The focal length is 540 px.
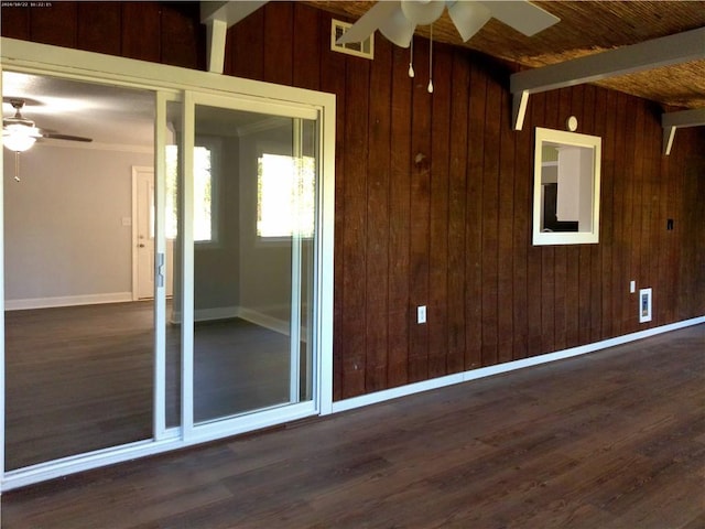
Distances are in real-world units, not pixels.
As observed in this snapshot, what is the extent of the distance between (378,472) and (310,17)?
2.63 m

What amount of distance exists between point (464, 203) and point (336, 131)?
1251mm

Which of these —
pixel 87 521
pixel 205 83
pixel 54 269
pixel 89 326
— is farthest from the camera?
pixel 54 269

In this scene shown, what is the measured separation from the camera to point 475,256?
4281 mm

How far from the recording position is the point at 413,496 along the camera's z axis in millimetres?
2504

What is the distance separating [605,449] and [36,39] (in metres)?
3.55

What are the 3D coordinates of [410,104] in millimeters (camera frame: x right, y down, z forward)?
(405, -1122, 3809)

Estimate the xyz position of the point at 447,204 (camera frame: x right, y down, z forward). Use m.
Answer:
(0.71, -0.45, 4.07)

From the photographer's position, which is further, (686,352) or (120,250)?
(120,250)

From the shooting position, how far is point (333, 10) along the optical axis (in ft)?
10.9

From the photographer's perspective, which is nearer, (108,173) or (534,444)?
(534,444)

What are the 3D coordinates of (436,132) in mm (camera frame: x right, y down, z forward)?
(614, -959, 3963)

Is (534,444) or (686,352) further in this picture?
(686,352)

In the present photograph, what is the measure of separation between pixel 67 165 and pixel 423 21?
6.82m

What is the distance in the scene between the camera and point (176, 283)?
306cm

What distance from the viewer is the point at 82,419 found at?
3.38m

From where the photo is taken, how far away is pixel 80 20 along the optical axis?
259cm

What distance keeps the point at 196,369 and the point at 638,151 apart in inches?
192

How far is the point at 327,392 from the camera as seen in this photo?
11.6 feet

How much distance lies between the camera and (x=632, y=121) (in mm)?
5504

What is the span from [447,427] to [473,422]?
0.62ft

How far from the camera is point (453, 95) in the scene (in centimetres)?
404

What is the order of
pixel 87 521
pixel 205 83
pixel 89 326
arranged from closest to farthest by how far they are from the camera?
pixel 87 521 < pixel 205 83 < pixel 89 326
